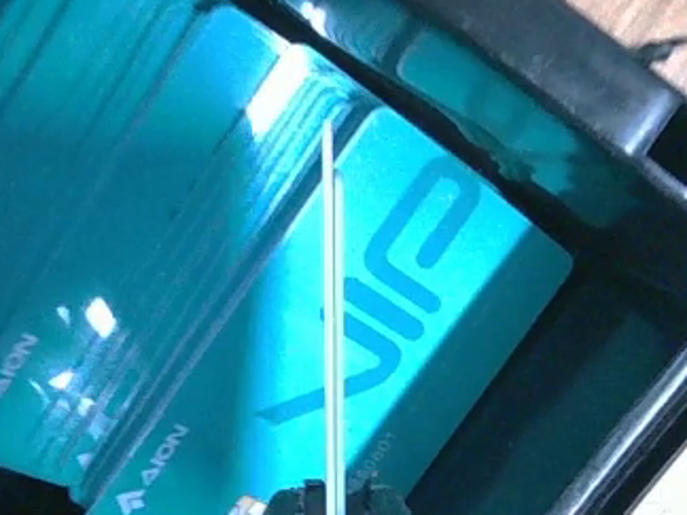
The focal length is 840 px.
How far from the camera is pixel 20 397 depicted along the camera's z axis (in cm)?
14.1

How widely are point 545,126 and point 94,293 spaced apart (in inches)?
3.30

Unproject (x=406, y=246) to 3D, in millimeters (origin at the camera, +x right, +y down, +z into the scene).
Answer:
(11, -2, 147)

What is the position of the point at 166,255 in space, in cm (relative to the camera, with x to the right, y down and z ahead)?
(-3.0, 0.0, 14.0)

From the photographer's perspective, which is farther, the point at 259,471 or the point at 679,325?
the point at 259,471

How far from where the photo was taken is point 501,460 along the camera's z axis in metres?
0.143

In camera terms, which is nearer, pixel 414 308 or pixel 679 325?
pixel 679 325

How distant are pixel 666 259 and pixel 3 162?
0.341ft

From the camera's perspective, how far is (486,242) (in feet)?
0.496

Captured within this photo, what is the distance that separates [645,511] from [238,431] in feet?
0.309

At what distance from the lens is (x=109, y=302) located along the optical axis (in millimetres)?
141

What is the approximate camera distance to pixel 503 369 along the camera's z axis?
0.518 feet

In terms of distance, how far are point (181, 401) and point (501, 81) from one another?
0.281 ft

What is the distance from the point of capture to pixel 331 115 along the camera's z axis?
14.0 centimetres

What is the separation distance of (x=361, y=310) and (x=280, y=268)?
1.7cm

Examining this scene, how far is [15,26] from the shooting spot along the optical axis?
5.25 inches

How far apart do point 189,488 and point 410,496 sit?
0.042m

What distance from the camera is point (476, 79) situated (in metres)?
0.090

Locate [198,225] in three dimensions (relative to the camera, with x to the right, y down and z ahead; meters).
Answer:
(-0.025, -0.005, 0.140)

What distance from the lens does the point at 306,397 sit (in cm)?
14.8
